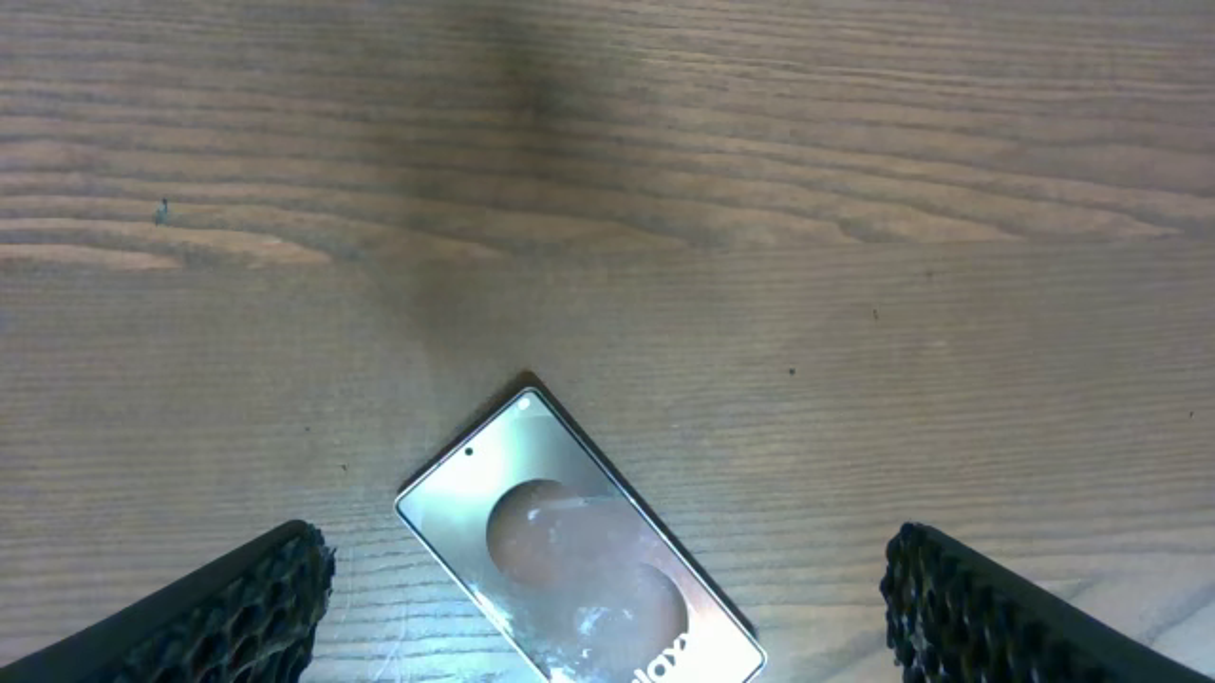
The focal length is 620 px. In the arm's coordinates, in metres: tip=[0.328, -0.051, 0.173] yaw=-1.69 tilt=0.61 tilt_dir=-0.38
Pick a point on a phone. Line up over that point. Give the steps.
Phone: at (521, 509)
Going straight down, the gripper lands at: (538, 472)
Offset right in the image ≈ -0.006 m
Offset up in the image ≈ -0.015 m
Image right, in the arm's axes = (cos(yaw), sin(yaw)) = (cos(-1.69), sin(-1.69)) = (-0.119, -0.993)
Image up, in the arm's axes = (-sin(yaw), cos(yaw)) = (0.993, -0.119)
Move = offset right * image right + offset up * image up = -0.006 * (-0.119, -0.993) + (-0.015) * (0.993, -0.119) = (-0.014, 0.008) m
Target = tip + move = (0.328, -0.051) + (-0.014, 0.008) = (0.314, -0.043) m
Length of the move = sqrt((-0.014)^2 + 0.008^2) = 0.016 m
Already lined up (within 0.02 m)? 0.016 < 0.02, so yes
